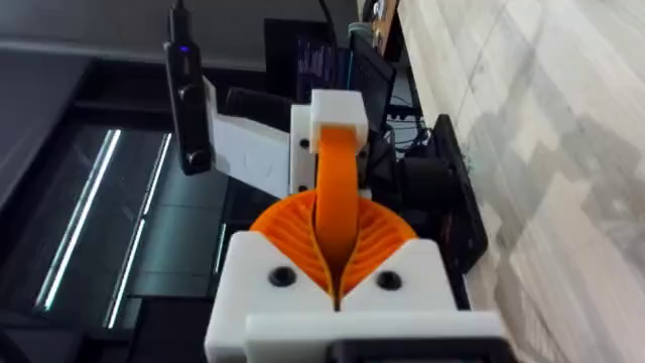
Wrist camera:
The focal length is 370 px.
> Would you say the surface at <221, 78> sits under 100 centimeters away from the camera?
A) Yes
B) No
B) No
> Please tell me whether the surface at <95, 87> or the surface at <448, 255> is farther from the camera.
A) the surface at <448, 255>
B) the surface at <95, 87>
B) the surface at <95, 87>
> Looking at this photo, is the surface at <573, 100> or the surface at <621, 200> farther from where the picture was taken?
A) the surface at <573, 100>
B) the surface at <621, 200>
A) the surface at <573, 100>
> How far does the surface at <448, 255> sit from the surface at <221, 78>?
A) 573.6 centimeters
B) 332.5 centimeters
B) 332.5 centimeters
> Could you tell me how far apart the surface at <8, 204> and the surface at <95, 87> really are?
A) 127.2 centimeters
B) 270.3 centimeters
A) 127.2 centimeters
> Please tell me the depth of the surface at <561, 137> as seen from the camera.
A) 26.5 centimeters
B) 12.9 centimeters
A) 26.5 centimeters
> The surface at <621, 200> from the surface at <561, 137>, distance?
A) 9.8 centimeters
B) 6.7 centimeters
B) 6.7 centimeters
